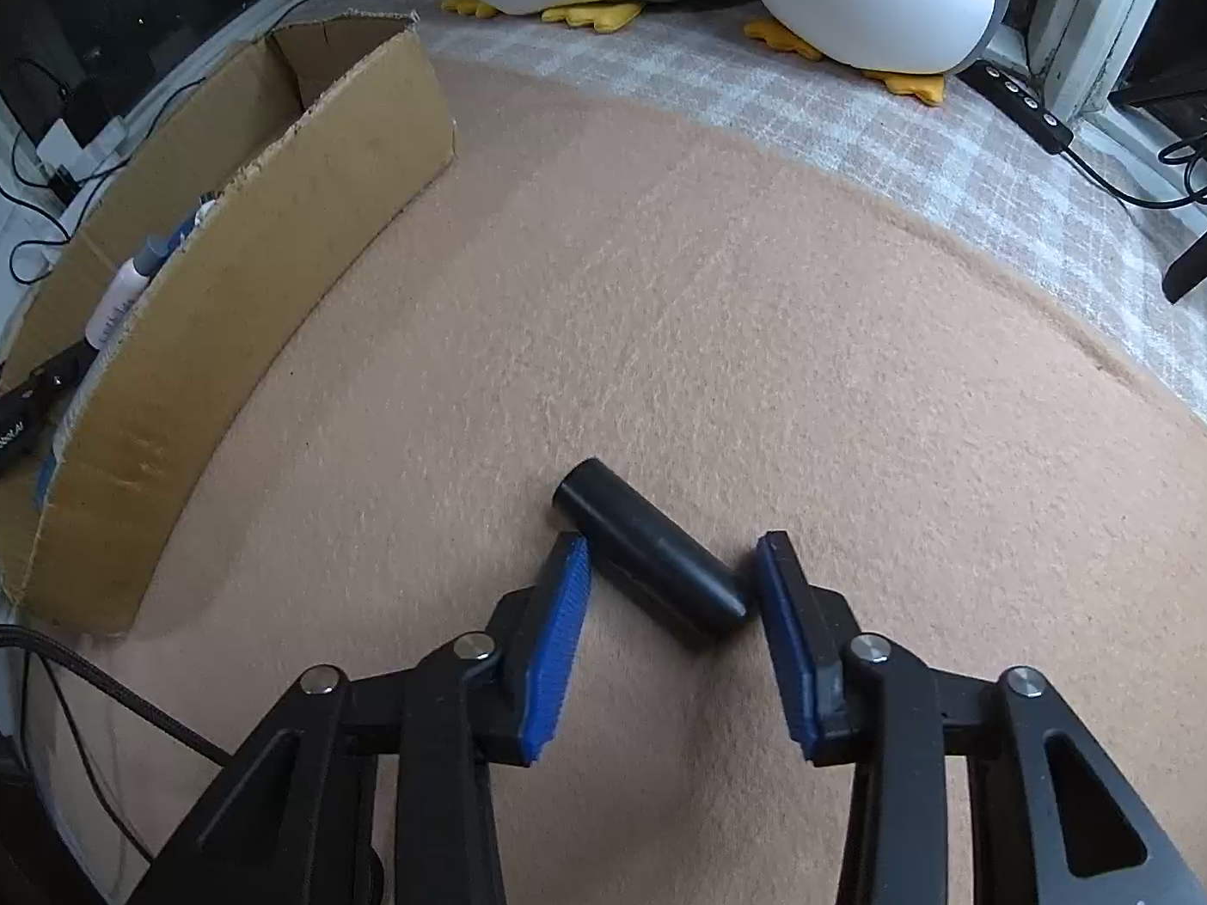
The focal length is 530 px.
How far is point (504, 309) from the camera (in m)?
0.159
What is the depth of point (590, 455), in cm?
13.9
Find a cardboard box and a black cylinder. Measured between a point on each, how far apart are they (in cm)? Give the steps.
Cardboard box: pixel (321, 125), depth ≈ 11.9 cm
Black cylinder: pixel (656, 563), depth ≈ 11.6 cm
Difference across the image ≈ 16.0 cm
Depth difference = 11.9 - 11.6 = 0.3 cm
Total distance = √(difference across the image² + depth difference²) = √(16.0² + 0.3²) = 16.0 cm
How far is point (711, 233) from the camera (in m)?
0.167
